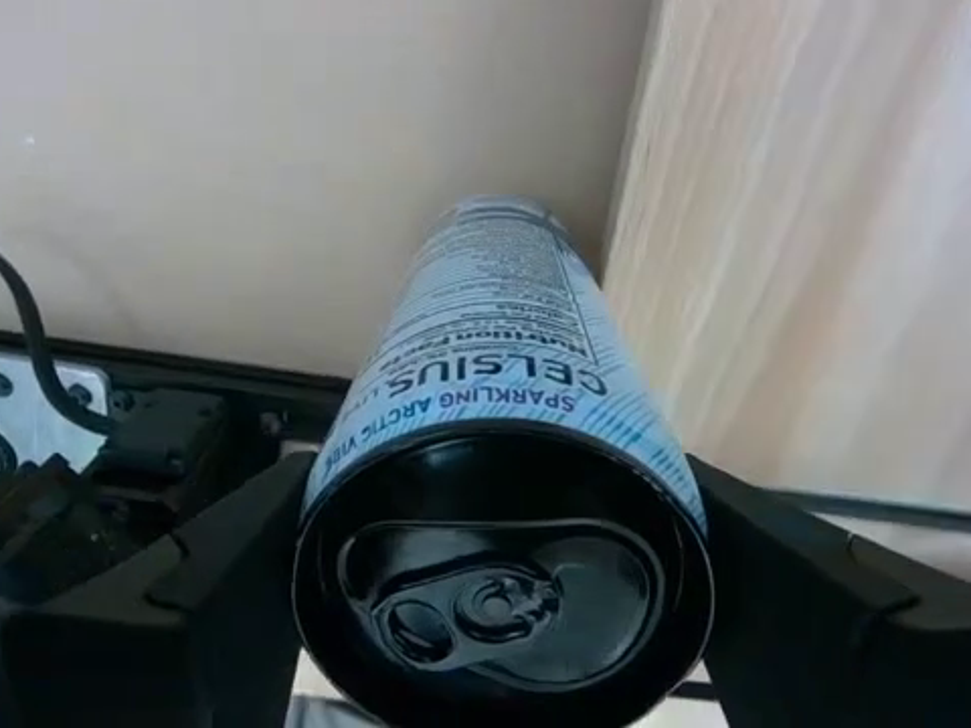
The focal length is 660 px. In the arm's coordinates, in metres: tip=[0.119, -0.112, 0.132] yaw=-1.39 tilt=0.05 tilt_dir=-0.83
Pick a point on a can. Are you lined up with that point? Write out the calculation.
Can: pixel (506, 585)
Spot straight below the gripper: (489, 485)
Error right in the picture ≈ -0.002 m
Error up in the picture ≈ 0.002 m
Picture right, in the arm's axes = (cos(yaw), sin(yaw)) = (cos(-1.39), sin(-1.39)) = (0.180, -0.984)
Picture up, in the arm's axes = (-sin(yaw), cos(yaw)) = (0.984, 0.180)
Move = error right * picture right + error up * picture up = -0.002 * (0.180, -0.984) + 0.002 * (0.984, 0.180) = (0.002, 0.002) m
New position = tip + move = (0.119, -0.112) + (0.002, 0.002) = (0.121, -0.110) m
Distance to move = sqrt(0.002^2 + 0.002^2) = 0.003 m
Lined up (within 0.02 m)? 0.003 < 0.02, so yes
